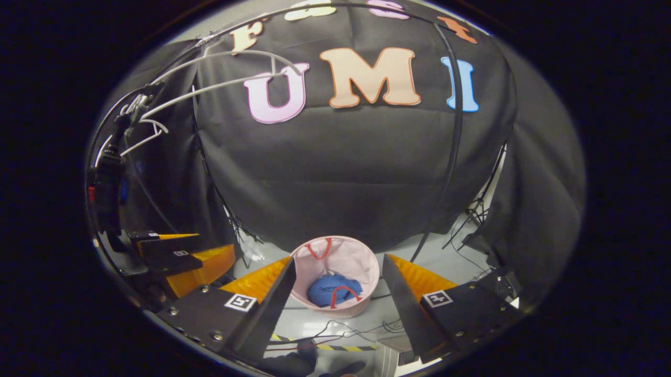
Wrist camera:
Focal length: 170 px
Measured from the camera, the surface at (324,165) is 65.1 cm away.
From where the picture was taken, the surface at (317,285) is about 71.0 cm away.
Of the surface at (219,219) and the surface at (224,166), the more distant from the viewpoint is the surface at (219,219).
The surface at (282,253) has a depth from the camera of 106.8 cm.
Of the surface at (442,130) and the surface at (220,122), the one nearer the lens is the surface at (442,130).
Measured in 3D, the distance from the surface at (224,166) to the surface at (317,285) is 82.4 cm.
